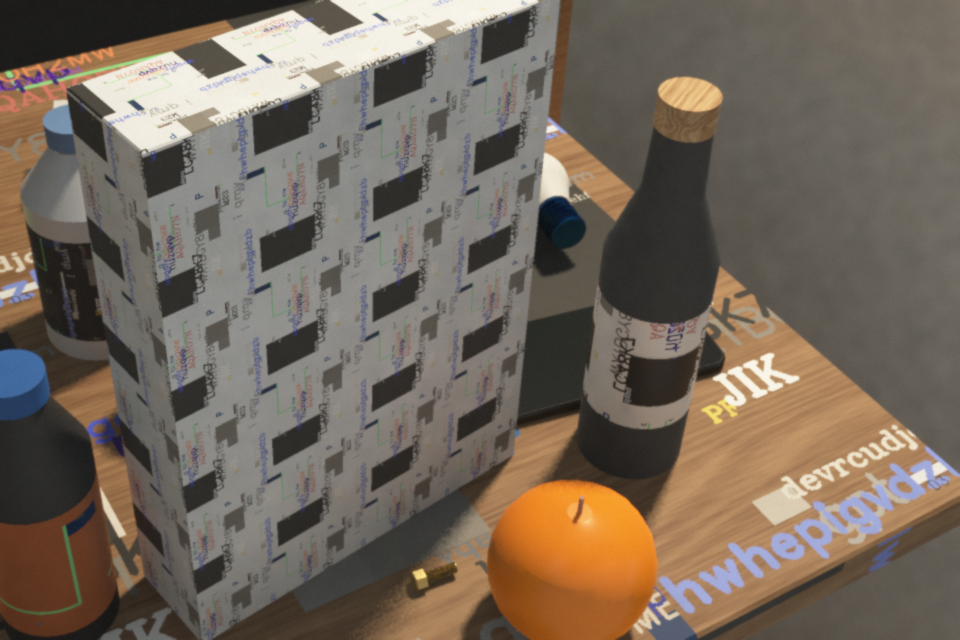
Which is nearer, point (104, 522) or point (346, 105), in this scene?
point (346, 105)

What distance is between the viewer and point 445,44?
1.851 ft

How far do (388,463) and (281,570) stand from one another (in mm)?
75

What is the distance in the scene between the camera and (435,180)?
1.989 ft

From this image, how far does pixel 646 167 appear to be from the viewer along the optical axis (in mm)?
671

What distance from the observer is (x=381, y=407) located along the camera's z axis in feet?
2.199

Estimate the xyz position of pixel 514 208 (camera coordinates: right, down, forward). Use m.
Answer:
(0.016, -0.053, 0.657)

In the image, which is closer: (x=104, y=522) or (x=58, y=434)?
(x=58, y=434)

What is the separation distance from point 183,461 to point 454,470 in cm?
19.4

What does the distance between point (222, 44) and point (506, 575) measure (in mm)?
276

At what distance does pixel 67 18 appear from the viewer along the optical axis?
1147mm

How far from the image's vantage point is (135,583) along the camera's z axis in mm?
701

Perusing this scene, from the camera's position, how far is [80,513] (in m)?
0.619

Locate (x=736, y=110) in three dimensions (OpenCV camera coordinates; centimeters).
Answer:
(22.0, -18.0, 118.9)

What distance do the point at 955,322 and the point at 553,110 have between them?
1522 mm

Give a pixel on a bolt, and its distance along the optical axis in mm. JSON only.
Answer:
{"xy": [431, 575], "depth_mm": 707}

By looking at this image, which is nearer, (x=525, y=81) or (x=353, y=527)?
(x=525, y=81)

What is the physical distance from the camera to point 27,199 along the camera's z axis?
765 millimetres
